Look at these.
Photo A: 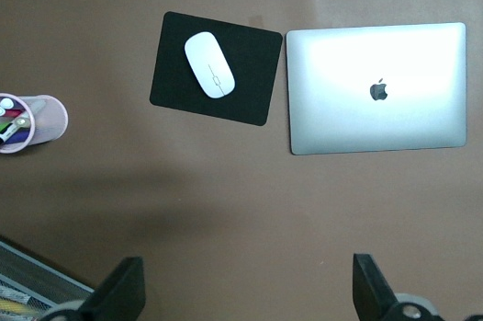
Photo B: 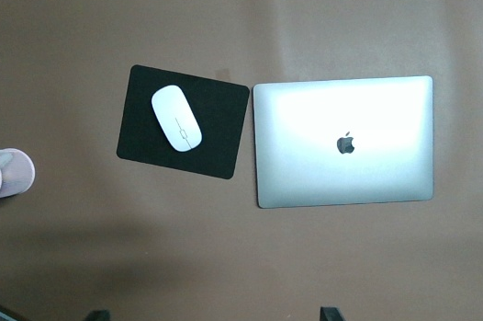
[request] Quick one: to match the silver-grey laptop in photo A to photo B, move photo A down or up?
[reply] down
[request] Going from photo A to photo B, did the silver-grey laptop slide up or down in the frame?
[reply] down
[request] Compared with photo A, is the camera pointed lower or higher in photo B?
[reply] higher
